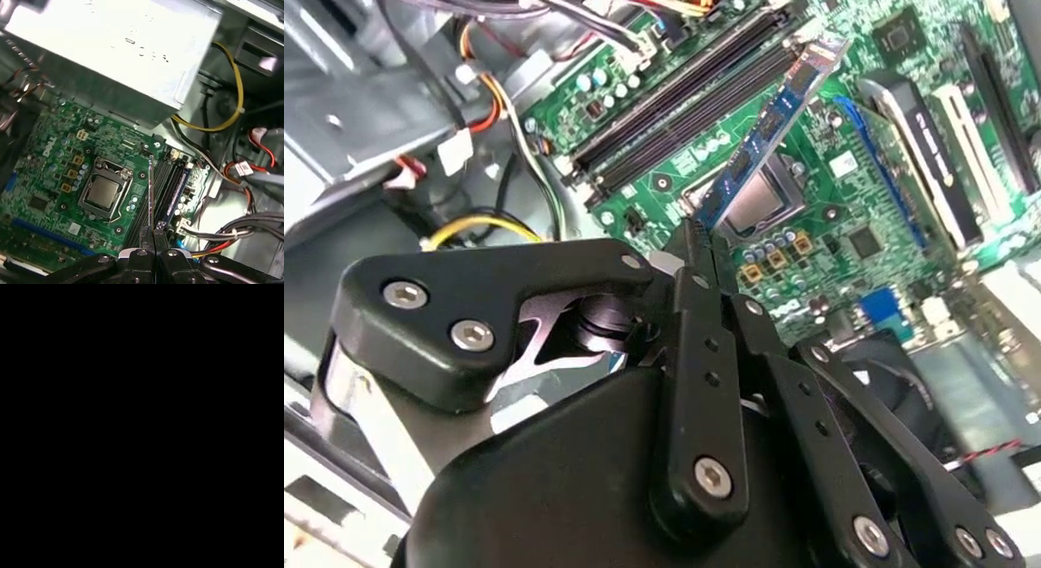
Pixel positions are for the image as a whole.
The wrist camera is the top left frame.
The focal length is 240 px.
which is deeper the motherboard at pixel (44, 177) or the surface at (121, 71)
the motherboard at pixel (44, 177)

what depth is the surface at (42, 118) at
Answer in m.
0.291 m

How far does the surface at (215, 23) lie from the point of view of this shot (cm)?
16.7 cm

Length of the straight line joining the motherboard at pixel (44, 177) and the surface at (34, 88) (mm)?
108 mm

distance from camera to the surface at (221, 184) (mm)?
322 mm

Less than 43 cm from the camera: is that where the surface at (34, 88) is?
yes

